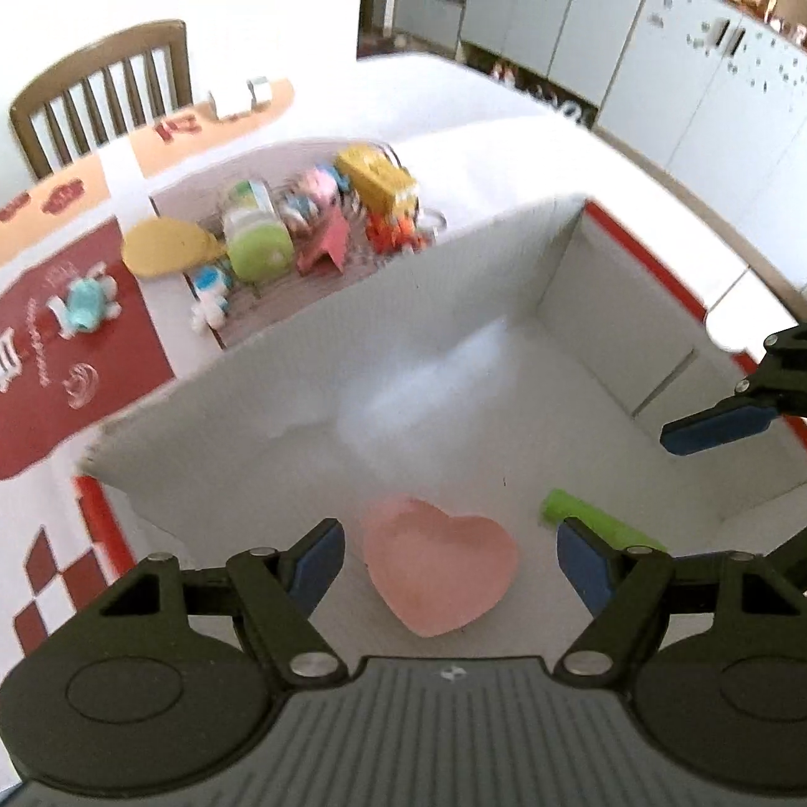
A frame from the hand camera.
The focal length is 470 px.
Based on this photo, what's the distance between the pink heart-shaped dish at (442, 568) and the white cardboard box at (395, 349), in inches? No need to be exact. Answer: 4 inches.
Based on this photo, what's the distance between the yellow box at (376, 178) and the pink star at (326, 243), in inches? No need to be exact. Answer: 3 inches.
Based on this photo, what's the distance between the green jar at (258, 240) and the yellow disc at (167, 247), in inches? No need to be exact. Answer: 3 inches.
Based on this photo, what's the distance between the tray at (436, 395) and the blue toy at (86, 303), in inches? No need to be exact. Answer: 10 inches.
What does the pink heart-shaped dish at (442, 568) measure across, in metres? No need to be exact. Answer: 0.07 metres.
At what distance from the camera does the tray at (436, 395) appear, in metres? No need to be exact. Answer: 0.28 metres.
